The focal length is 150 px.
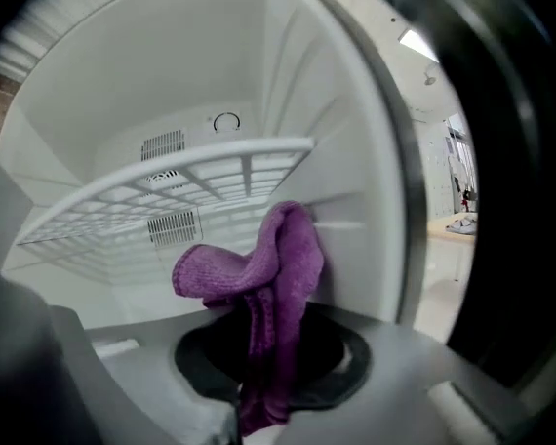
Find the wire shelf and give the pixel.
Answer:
[153, 193]

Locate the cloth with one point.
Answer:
[274, 274]

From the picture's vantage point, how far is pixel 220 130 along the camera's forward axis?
219 mm

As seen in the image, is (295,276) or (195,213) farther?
(195,213)

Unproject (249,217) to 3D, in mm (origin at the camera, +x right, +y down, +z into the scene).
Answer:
(-48, -9, 242)

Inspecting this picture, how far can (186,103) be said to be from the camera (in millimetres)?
199

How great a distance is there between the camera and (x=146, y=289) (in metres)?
0.205

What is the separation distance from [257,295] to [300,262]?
1.27 inches

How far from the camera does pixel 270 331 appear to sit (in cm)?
7.3

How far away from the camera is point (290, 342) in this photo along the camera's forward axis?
70 mm

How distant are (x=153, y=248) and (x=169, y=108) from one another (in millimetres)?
254

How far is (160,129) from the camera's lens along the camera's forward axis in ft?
0.645

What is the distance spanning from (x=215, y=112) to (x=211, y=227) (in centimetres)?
20.3

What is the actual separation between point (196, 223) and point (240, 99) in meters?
0.235

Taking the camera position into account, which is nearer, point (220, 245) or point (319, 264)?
point (319, 264)

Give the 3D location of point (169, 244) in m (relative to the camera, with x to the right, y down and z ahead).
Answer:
(-0.187, 0.036, 0.217)

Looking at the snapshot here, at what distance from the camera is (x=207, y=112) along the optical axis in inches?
8.33

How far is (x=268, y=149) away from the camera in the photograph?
2.56 inches
